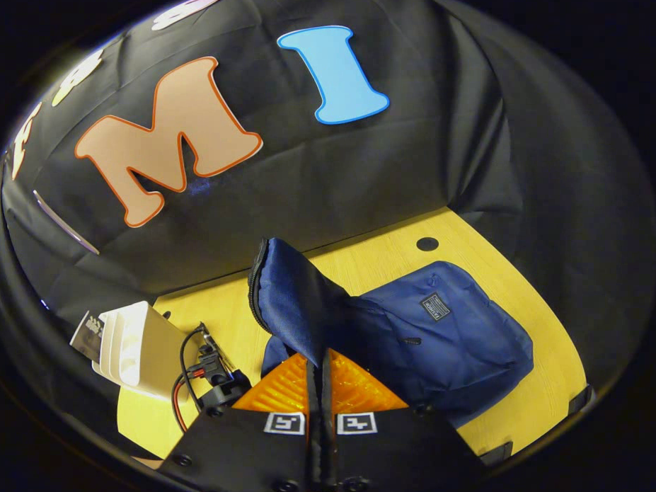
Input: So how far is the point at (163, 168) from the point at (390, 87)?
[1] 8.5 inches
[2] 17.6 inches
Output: 2
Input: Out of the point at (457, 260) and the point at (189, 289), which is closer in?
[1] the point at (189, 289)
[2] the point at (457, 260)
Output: 2
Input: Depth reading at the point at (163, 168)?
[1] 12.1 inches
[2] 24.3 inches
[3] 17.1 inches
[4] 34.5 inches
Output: 1
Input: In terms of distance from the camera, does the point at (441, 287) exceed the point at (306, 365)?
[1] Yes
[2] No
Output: 1
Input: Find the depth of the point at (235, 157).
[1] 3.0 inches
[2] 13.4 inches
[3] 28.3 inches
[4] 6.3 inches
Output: 2
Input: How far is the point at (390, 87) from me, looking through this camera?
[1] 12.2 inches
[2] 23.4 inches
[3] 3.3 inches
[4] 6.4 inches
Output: 1
